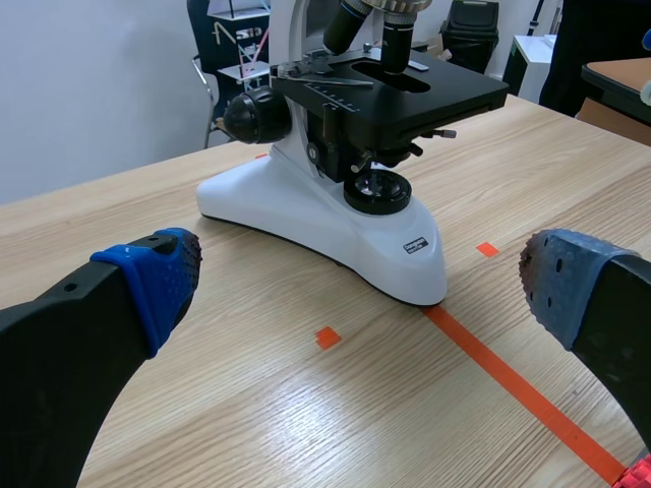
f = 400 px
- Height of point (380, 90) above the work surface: 18 centimeters
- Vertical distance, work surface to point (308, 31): 20 centimeters
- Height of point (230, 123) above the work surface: 13 centimeters
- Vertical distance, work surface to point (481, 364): 0 centimeters
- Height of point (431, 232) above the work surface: 6 centimeters
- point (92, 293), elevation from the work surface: 23 centimeters
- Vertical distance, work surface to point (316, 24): 21 centimeters
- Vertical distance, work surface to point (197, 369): 0 centimeters
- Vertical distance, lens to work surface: 29 centimeters
